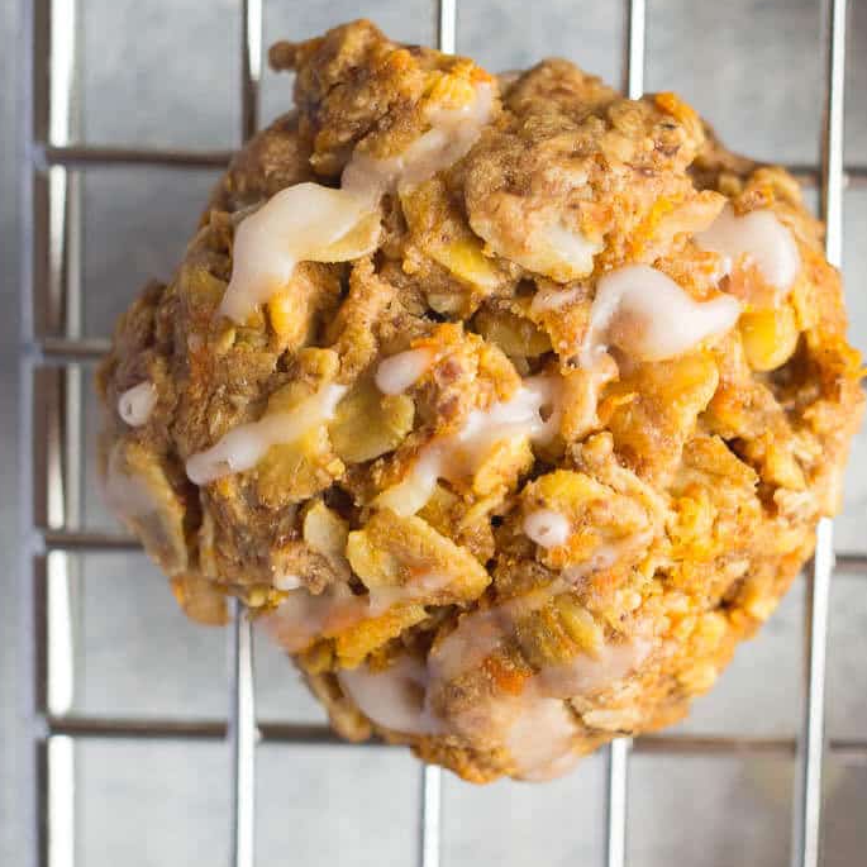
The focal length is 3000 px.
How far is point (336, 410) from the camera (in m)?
0.236
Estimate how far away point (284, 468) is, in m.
0.235
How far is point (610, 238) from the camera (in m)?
0.235
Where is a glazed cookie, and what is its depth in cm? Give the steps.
Position in the image: (487, 400)
Opposite edges: (142, 298), (833, 509)
Size in the image = √((833 - 142)² + (509 - 298)²) = 722 px
Physical size ≈ 5.7 cm
Depth = focal length · physical size / size in the image = 3000 · 5.7 / 722 = 23.7 cm
